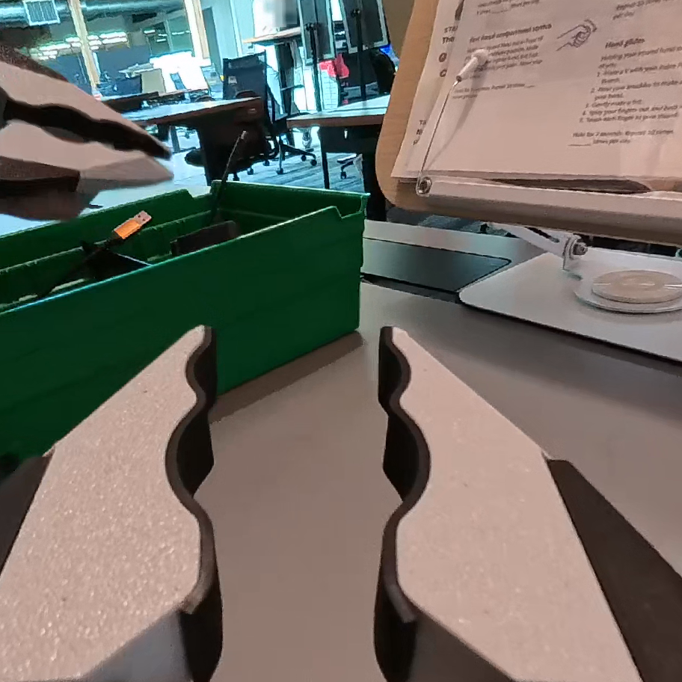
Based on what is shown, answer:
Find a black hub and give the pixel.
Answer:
(203, 238)

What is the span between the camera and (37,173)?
29.9 centimetres

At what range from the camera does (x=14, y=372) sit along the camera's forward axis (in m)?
0.302

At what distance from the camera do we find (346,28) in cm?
290.4

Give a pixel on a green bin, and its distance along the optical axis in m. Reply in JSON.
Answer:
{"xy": [164, 312], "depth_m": 0.353}

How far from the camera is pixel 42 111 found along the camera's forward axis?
0.328 m

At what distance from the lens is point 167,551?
0.240 feet

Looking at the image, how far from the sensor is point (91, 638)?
62mm

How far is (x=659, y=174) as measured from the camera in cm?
33.1

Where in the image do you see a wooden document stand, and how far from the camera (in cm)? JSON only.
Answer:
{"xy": [422, 25], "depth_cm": 47.1}
